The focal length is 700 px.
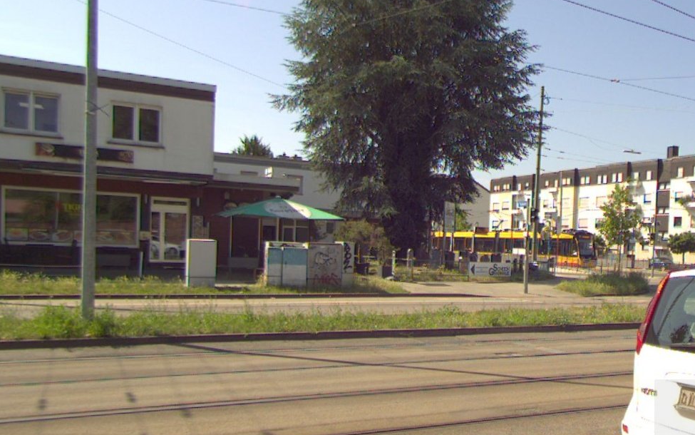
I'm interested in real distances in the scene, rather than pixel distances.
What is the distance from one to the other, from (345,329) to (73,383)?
473 cm

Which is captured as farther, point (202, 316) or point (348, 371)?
point (202, 316)

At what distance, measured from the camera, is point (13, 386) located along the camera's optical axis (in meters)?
7.11

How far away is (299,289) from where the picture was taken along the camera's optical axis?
22009mm

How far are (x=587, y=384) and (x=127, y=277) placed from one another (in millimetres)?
16850

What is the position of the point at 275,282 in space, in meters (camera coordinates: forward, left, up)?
(22.63, 2.19, -1.96)

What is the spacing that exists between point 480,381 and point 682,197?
75.7 m

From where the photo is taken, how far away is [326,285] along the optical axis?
22.8m

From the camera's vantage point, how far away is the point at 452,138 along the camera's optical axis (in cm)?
3563

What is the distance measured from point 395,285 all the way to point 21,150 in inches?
524

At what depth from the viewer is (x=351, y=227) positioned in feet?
101

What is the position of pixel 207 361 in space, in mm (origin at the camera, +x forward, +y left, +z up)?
(8622, 1641, -1658)

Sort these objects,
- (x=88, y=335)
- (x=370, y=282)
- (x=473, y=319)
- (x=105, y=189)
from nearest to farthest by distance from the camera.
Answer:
(x=88, y=335) → (x=473, y=319) → (x=370, y=282) → (x=105, y=189)

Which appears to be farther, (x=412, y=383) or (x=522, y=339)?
(x=522, y=339)

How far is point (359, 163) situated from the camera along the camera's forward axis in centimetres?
4082

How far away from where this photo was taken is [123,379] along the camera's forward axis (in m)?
7.59

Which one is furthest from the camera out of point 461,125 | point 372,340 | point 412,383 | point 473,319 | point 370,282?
point 461,125

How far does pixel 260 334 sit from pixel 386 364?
2.70 metres

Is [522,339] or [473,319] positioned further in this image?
[473,319]

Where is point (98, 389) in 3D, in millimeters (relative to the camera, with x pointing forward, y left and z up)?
(7028, 2325, -1572)

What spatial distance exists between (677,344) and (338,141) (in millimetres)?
34237

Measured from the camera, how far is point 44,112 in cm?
3253

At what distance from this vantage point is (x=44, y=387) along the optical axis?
7229 millimetres
